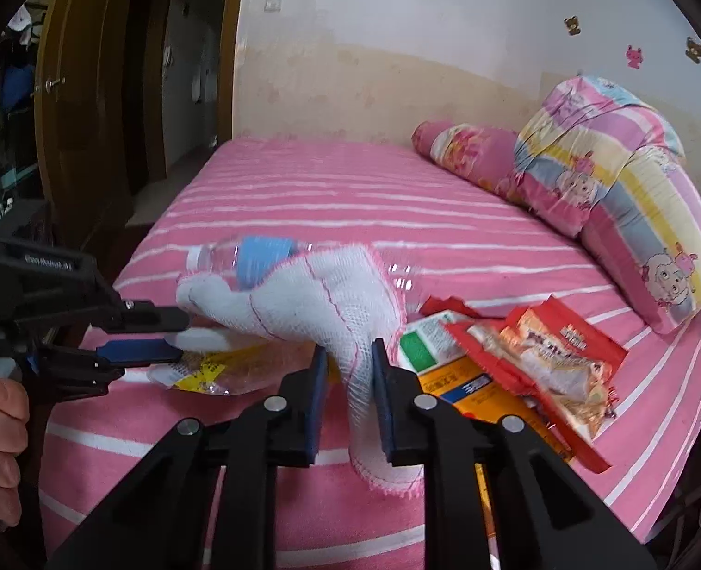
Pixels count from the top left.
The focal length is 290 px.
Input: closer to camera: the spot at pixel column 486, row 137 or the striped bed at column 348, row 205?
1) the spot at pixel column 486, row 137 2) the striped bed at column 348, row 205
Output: 2
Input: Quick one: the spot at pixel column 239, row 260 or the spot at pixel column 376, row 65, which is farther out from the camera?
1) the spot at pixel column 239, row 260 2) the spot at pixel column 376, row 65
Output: 2
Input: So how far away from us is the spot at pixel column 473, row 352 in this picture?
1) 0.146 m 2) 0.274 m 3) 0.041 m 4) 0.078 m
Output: 1
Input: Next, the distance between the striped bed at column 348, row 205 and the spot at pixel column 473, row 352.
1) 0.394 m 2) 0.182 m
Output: 1
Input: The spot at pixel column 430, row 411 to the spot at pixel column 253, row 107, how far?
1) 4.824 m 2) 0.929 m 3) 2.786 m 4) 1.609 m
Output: 4
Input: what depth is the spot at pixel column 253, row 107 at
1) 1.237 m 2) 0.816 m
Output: 1
